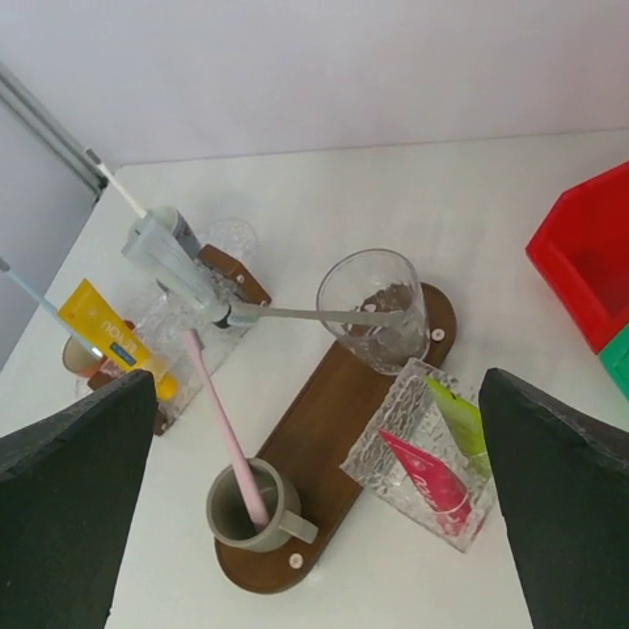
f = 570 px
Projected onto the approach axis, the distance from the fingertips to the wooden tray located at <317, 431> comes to 15 centimeters.
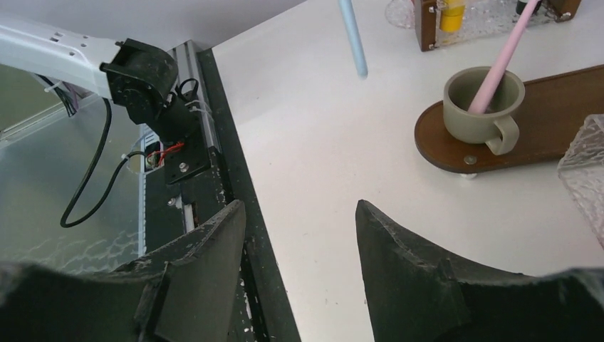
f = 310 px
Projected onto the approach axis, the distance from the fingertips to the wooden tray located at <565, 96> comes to 17 centimeters.
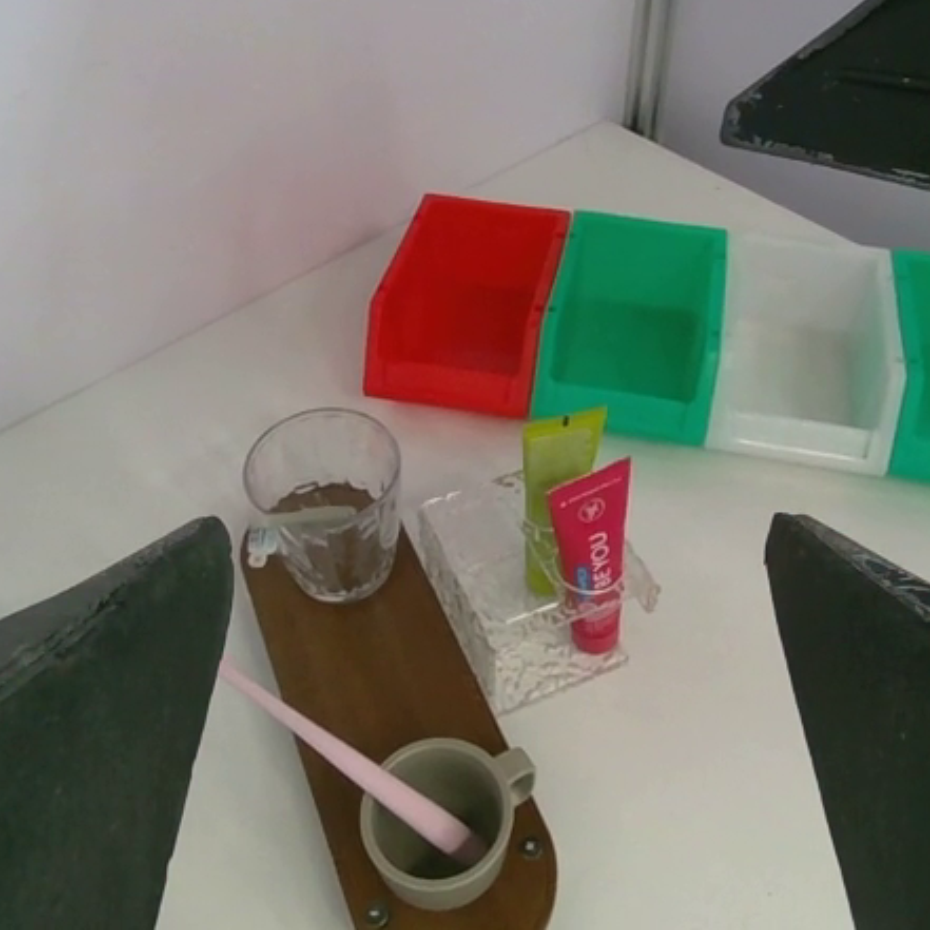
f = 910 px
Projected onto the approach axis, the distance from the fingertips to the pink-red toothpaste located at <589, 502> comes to 17 centimeters.
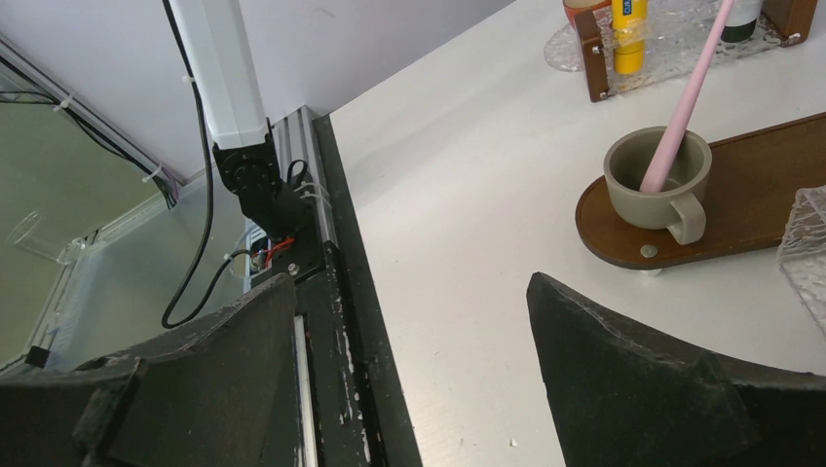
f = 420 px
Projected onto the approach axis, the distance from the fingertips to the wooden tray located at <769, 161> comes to 16 centimeters.
